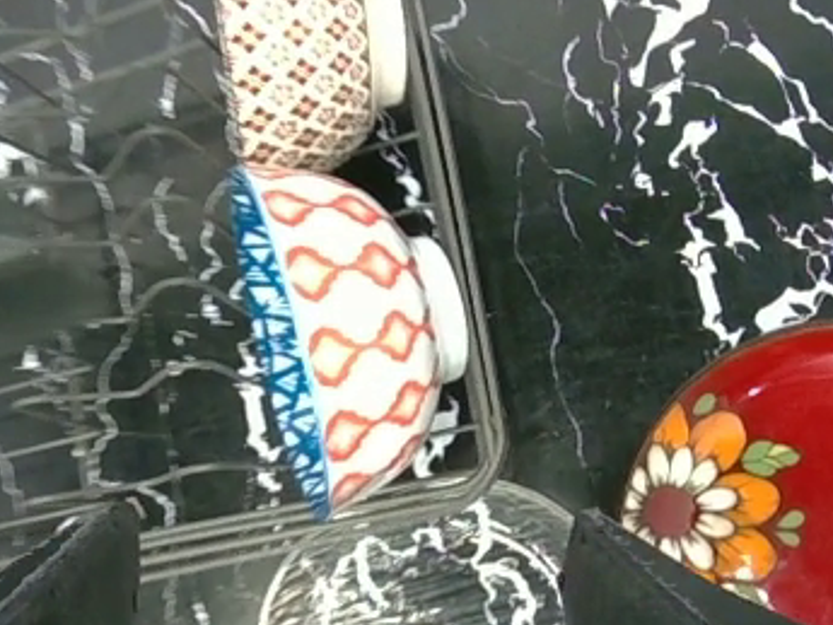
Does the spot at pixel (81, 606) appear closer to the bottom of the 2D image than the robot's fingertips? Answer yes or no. yes
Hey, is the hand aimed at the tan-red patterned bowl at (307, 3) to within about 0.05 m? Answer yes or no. yes
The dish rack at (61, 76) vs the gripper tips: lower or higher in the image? higher
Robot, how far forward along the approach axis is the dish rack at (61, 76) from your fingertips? roughly 34.2 cm
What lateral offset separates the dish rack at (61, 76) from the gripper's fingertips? left 13.9 cm
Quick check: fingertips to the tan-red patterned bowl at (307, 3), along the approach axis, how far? roughly 20.4 cm
